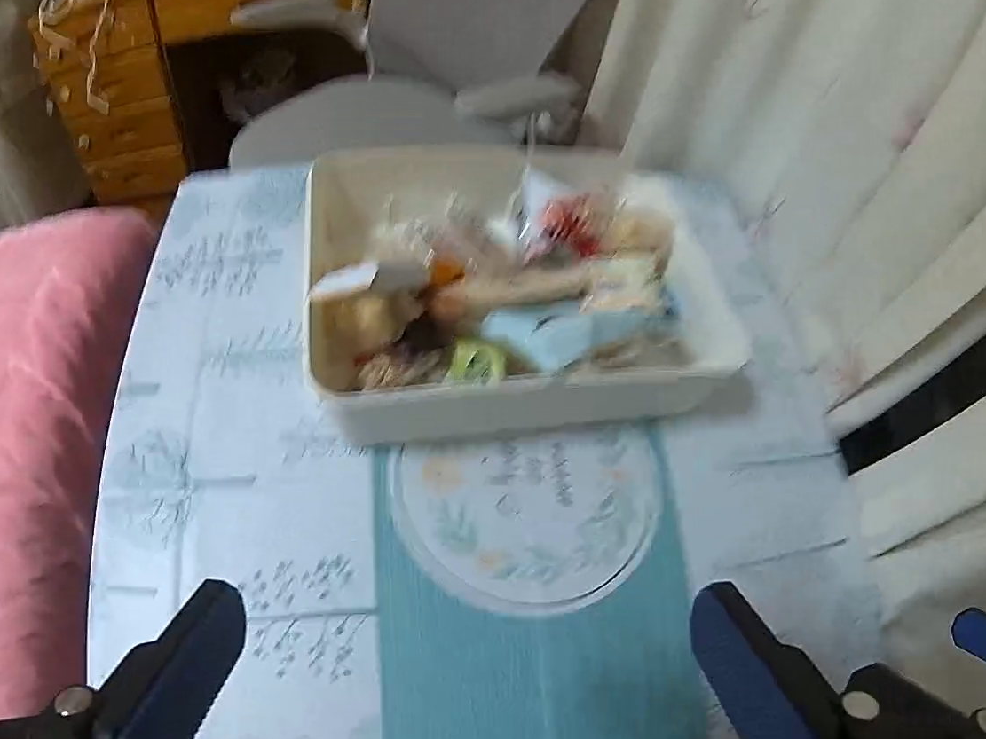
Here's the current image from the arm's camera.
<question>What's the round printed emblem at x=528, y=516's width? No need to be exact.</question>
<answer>approx. 129 millimeters</answer>
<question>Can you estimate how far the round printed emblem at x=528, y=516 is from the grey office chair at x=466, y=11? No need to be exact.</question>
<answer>approx. 850 millimeters</answer>
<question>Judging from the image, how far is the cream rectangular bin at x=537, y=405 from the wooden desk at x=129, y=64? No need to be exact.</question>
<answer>approx. 1283 millimeters</answer>
